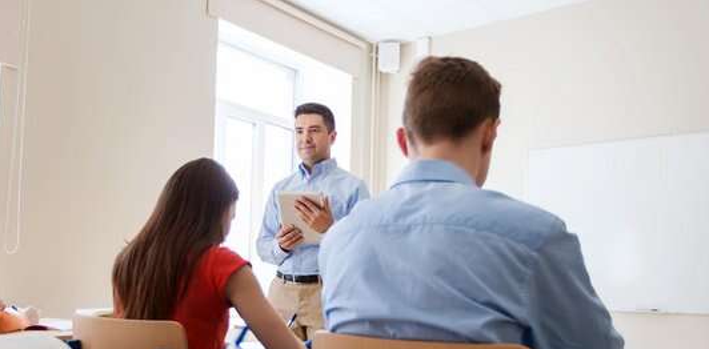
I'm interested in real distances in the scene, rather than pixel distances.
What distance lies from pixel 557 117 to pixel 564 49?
0.48 meters

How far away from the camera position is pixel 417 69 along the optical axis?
1.70 m

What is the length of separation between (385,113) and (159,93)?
8.19ft

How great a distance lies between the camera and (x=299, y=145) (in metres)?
3.82

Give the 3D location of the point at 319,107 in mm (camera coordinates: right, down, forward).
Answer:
(-171, -323, 3732)

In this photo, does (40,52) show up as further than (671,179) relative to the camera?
No

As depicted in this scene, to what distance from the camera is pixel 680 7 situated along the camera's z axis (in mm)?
5169

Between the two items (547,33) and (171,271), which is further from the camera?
(547,33)

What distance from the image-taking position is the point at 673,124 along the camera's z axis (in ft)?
16.8

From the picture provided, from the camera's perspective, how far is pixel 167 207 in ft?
6.65

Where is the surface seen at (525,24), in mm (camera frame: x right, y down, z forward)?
(1248, -1102, 5825)

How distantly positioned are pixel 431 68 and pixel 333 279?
1.60 ft

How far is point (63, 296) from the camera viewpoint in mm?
3886

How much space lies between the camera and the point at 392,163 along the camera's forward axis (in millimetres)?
6464

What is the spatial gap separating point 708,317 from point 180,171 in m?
3.86

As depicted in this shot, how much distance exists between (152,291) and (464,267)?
898 mm

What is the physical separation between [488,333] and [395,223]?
26cm

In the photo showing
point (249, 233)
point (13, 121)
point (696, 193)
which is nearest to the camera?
point (13, 121)

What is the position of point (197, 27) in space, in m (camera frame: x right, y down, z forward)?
(-0.97, -0.92, 4.75)

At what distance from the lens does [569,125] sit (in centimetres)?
557

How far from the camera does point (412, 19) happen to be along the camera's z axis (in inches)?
233

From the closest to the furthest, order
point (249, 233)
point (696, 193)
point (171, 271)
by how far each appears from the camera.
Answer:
point (171, 271) < point (696, 193) < point (249, 233)
